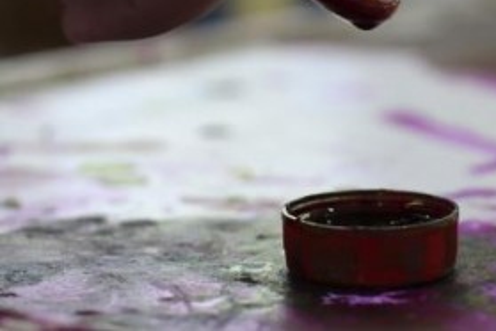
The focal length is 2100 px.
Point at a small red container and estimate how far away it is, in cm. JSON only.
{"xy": [370, 239], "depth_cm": 43.1}
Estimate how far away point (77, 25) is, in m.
0.526
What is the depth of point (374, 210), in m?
0.460
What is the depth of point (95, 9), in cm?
52.1
